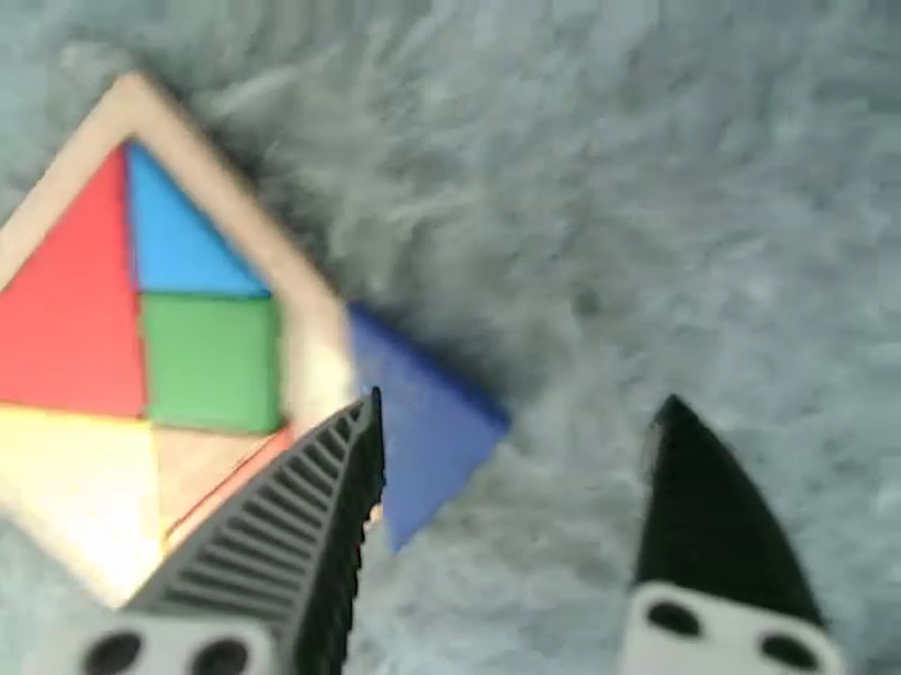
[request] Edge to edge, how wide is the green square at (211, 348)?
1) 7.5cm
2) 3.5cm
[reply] 2
